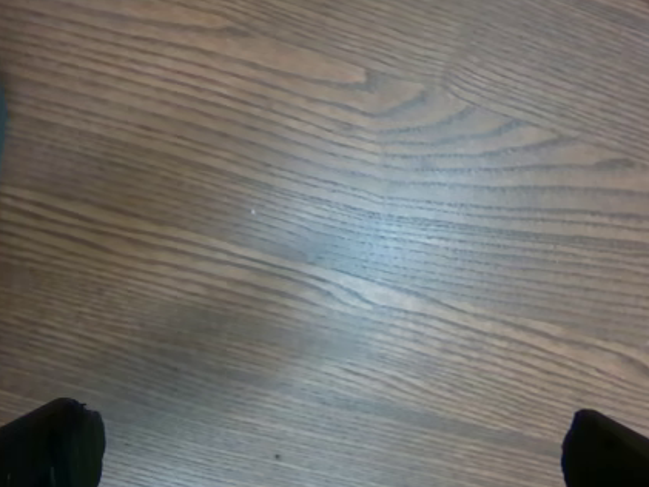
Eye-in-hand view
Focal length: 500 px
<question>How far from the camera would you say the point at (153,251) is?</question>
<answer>About 290mm.</answer>
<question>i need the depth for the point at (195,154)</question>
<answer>About 292mm.</answer>
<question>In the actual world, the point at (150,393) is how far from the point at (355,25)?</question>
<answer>About 250mm.</answer>
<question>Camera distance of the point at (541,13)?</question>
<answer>About 318mm.</answer>
